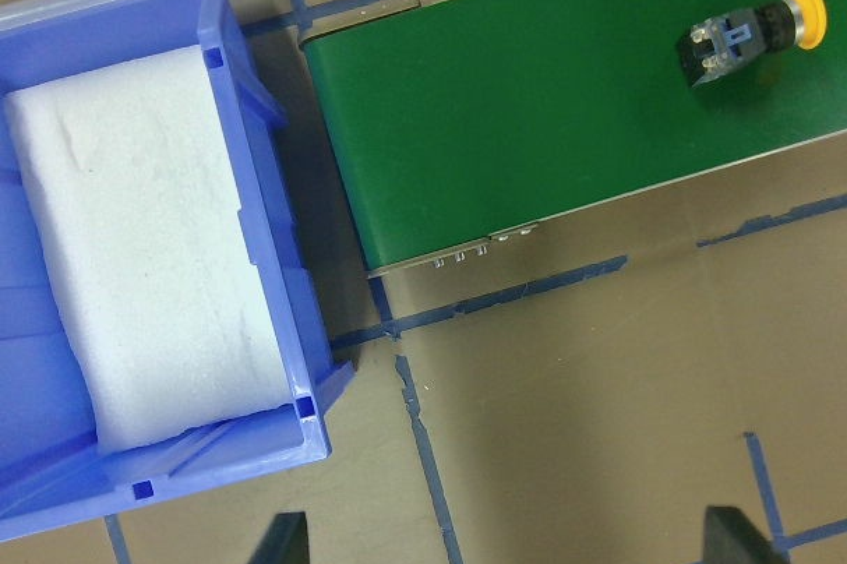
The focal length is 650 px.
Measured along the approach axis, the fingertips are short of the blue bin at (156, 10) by 27 cm.
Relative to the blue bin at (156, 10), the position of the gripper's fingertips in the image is lower.
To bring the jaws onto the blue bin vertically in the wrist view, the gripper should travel 21 cm up.
